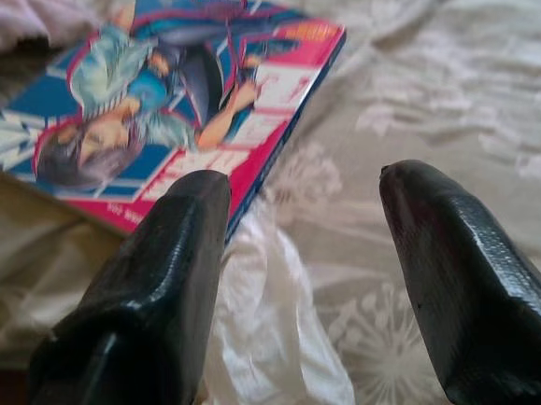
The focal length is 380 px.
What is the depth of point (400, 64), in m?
0.28
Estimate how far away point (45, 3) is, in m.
0.25
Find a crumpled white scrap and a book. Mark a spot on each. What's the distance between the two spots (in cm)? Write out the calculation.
Crumpled white scrap: at (272, 350), depth ≈ 18.0 cm
Book: at (177, 105), depth ≈ 22.9 cm
Offset across the image ≈ 14.0 cm
Depth offset = 22.9 - 18.0 = 4.9 cm
Straight-line distance = √(offset across the image² + depth offset²) = √(14.0² + 4.9²) = 14.8 cm
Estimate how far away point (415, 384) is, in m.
0.18
